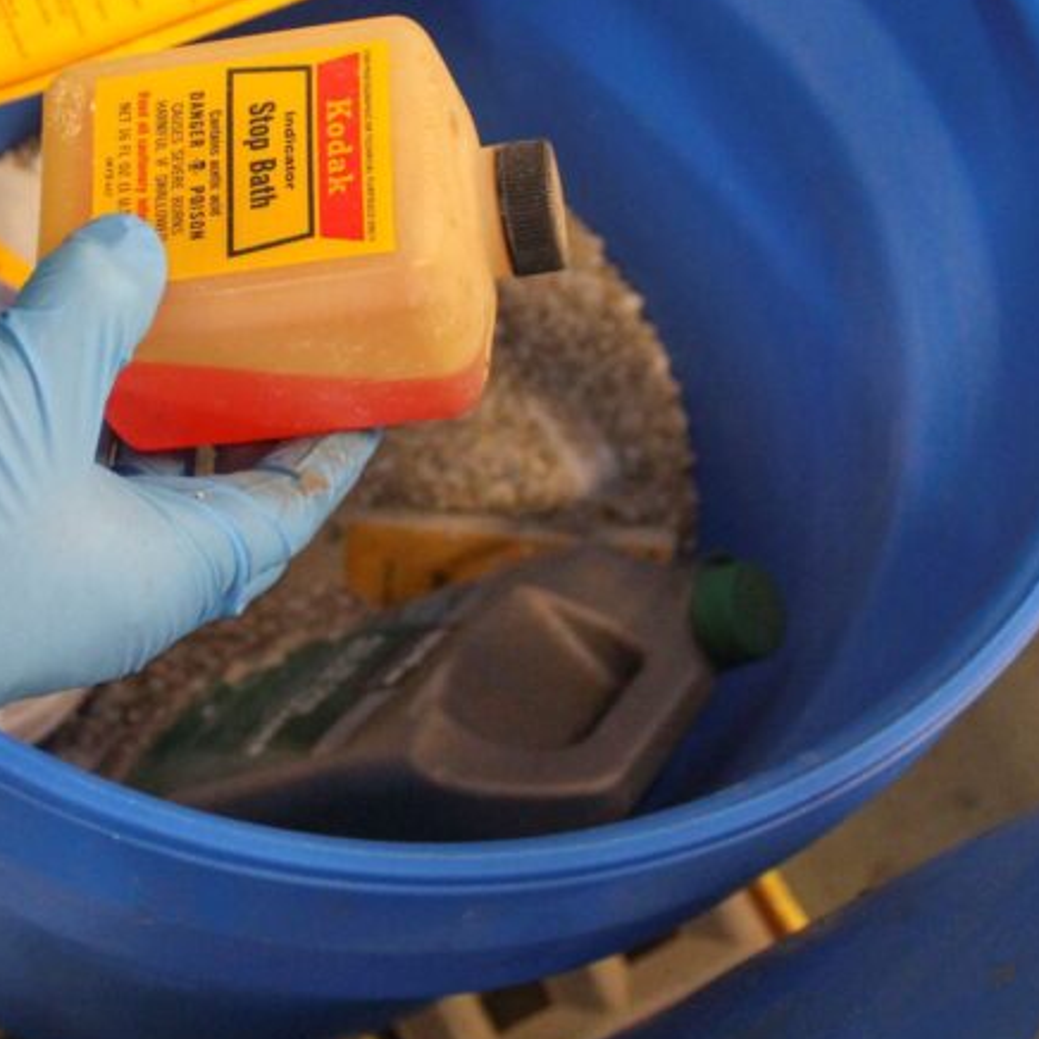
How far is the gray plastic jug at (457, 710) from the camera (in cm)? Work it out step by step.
Endpoints: (201, 812), (774, 584)
Actual span ≈ 22.6 cm
Apparent span = √((774 − 201)² + (812 − 584)²) = 617 px
Focal length ≈ 1820 px
Depth = focal length × actual span ÷ apparent span = 1820 × 22.6 ÷ 617 = 66.7 cm
